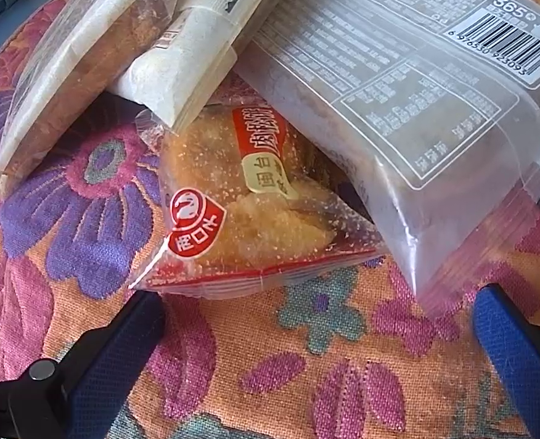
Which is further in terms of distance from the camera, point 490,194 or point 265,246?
point 265,246

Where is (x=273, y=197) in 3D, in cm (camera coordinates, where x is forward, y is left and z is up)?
(10.9, -0.1, 0.6)

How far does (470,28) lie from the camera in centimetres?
9.9

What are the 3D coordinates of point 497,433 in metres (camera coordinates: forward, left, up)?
(0.084, -0.063, -0.065)

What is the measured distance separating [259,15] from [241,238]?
0.250ft

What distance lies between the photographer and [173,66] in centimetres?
10.8

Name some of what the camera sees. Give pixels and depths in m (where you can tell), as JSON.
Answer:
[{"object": "red-edged pastry packet", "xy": [250, 202], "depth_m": 0.109}, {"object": "frosted clear packet", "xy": [415, 85]}]

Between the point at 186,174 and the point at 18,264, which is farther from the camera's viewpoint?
the point at 18,264

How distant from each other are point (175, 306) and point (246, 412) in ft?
0.133

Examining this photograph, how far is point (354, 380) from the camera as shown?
3.98 inches

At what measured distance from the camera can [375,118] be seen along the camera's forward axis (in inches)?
3.69

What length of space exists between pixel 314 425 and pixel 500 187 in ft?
0.266

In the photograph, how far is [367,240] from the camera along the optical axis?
0.110 m

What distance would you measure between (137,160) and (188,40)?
2.45 inches

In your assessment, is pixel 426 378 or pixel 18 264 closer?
pixel 426 378

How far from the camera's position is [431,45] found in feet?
0.328

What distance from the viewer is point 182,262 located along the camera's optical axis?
109 millimetres

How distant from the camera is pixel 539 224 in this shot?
111 mm
